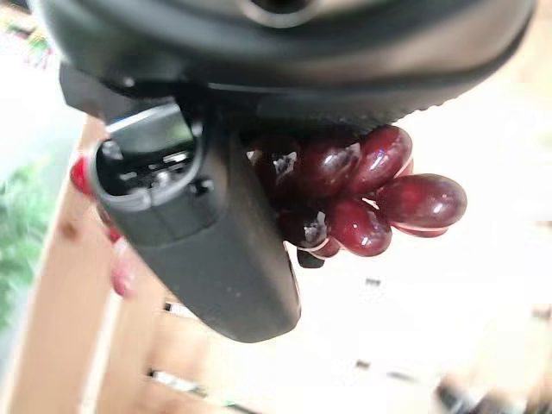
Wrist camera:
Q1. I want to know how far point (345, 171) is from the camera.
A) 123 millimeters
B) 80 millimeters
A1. B)

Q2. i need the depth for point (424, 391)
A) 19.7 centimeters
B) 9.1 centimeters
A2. A)

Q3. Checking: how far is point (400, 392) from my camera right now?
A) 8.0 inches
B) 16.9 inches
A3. A)

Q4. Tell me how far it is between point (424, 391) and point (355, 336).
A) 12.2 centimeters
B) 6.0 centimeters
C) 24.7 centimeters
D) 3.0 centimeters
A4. B)

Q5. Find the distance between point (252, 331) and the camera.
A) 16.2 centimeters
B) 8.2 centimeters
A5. B)

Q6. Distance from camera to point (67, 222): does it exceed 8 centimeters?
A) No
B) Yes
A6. B)

